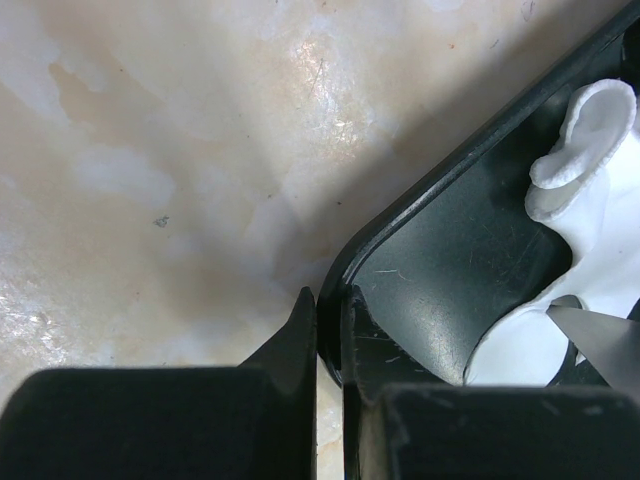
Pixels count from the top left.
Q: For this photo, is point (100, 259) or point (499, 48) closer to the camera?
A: point (100, 259)
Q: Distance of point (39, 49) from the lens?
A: approx. 10.3cm
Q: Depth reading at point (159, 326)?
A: approx. 13.7cm
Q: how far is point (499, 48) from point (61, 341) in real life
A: approx. 17.2cm
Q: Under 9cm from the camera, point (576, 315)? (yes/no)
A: no
